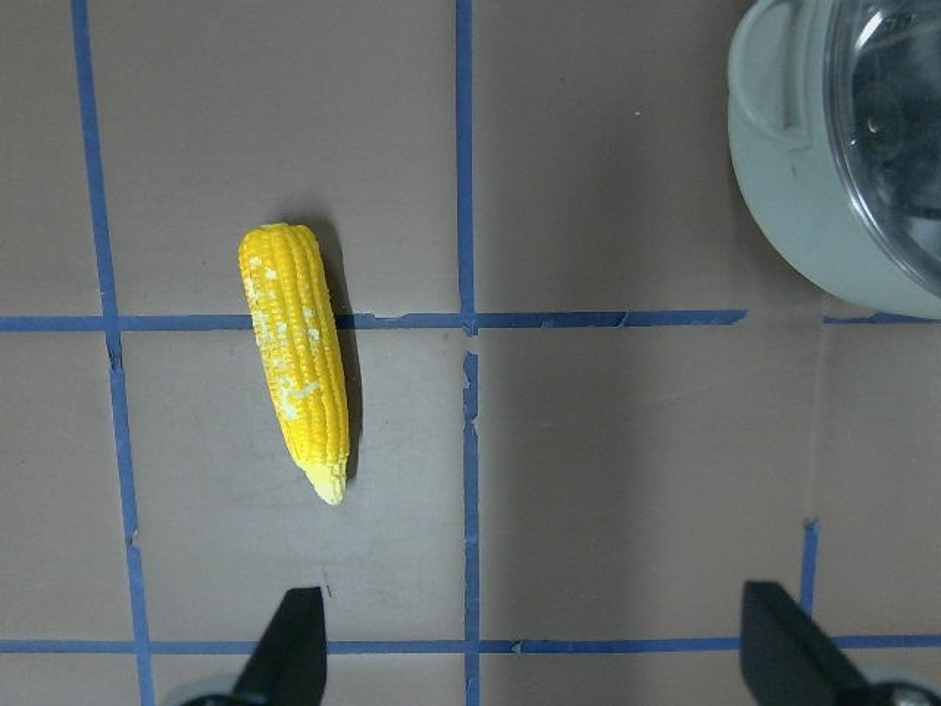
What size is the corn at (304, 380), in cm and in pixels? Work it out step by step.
Actual size ~ 18.2 cm
Opposite edges: (273, 225), (330, 503)
Size in pixels = sqrt((330 - 273)**2 + (503 - 225)**2) = 284 px
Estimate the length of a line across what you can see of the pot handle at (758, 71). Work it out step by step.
Actual size ~ 3.6 cm
Opposite edges: (728, 70), (806, 74)
Size in pixels = sqrt((806 - 728)**2 + (74 - 70)**2) = 78 px
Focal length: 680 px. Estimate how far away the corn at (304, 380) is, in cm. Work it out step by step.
Distance from the camera = focal length * actual size / size in pixels = 680 * 18.2 / 284 = 43.6 cm
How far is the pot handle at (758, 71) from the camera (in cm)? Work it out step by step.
Distance from the camera = focal length * actual size / size in pixels = 680 * 3.6 / 78 = 31.4 cm
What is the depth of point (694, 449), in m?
0.467
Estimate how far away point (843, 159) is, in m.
0.318
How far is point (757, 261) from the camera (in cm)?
44.5
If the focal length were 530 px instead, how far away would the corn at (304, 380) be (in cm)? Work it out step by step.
Distance from the camera = focal length * actual size / size in pixels = 530 * 18.2 / 284 = 34.0 cm
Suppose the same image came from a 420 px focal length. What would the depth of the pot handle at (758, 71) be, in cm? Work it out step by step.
Distance from the camera = focal length * actual size / size in pixels = 420 * 3.6 / 78 = 19.4 cm
